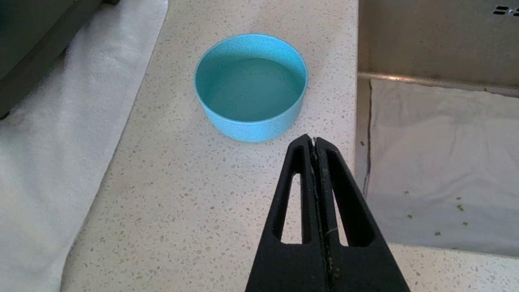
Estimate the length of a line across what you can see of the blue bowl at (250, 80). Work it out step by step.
True size ~ 12.0 cm
Opposite edges: (232, 137), (266, 35)
Size in pixels = sqrt((266 - 232)**2 + (137 - 35)**2) = 108 px
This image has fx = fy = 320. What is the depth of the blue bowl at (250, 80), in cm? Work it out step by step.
Distance = focal length * true size / size in pixels = 320 * 12.0 / 108 = 35.6 cm
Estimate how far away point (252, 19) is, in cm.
44.4
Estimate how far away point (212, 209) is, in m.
0.32
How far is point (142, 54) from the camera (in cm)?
40.0
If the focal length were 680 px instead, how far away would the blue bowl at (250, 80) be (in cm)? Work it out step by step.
Distance = focal length * true size / size in pixels = 680 * 12.0 / 108 = 75.6 cm
